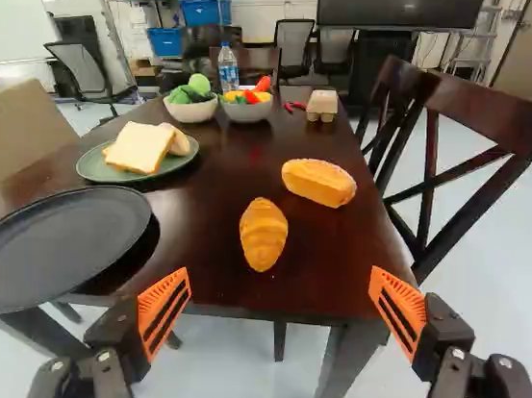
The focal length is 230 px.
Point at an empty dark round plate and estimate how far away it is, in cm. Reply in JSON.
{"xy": [55, 245], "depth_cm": 32.6}
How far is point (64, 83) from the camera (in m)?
3.591
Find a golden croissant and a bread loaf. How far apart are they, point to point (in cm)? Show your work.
Golden croissant: at (264, 234), depth ~ 29.4 cm
Bread loaf: at (319, 182), depth ~ 37.3 cm
Difference in the image plane ~ 11.8 cm
Depth difference = 37.3 - 29.4 = 7.9 cm
Straight-line distance = sqrt(difference in the image plane**2 + depth difference**2) = sqrt(11.8**2 + 7.9**2) = 14.2 cm
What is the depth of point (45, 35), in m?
3.304
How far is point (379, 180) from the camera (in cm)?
79.4
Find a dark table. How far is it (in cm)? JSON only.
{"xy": [212, 204], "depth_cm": 40.5}
